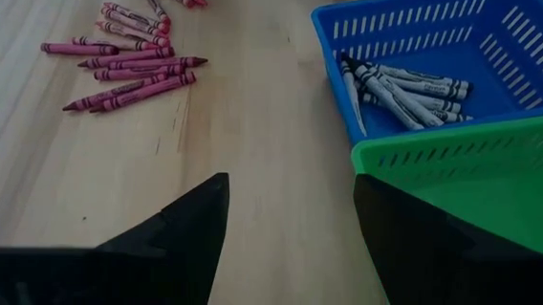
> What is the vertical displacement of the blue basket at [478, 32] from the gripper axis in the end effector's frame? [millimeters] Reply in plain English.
Just 50 mm up.
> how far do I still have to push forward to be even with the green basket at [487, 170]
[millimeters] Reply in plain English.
Estimated 74 mm.
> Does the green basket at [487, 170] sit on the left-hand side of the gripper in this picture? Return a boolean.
false
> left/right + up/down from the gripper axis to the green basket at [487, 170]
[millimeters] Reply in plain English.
Move the gripper 125 mm right and 29 mm down.
